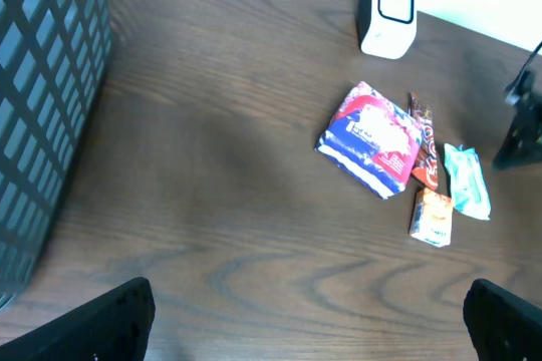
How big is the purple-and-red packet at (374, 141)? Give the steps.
True size ~ 13.7 cm
Edge pixels: (336, 113), (412, 168)
Size in the image = sqrt((412 - 336)**2 + (168 - 113)**2) = 94 px
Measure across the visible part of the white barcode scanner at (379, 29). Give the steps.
True size ~ 9.5 cm
Edge pixels: (358, 29), (416, 29)
Size in the image = 416 - 358 = 58 px
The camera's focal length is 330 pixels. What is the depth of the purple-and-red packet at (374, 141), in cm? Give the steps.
Distance from the camera = focal length * true size / size in the image = 330 * 13.7 / 94 = 48.1 cm
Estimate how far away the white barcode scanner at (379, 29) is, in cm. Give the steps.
Distance from the camera = focal length * true size / size in the image = 330 * 9.5 / 58 = 54.1 cm
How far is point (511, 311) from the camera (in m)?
0.07
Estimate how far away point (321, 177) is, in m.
0.46
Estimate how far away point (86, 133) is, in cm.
37.3
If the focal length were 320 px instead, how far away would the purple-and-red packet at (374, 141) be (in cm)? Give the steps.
Distance from the camera = focal length * true size / size in the image = 320 * 13.7 / 94 = 46.6 cm
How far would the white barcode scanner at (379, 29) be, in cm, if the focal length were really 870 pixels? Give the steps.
Distance from the camera = focal length * true size / size in the image = 870 * 9.5 / 58 = 142.5 cm
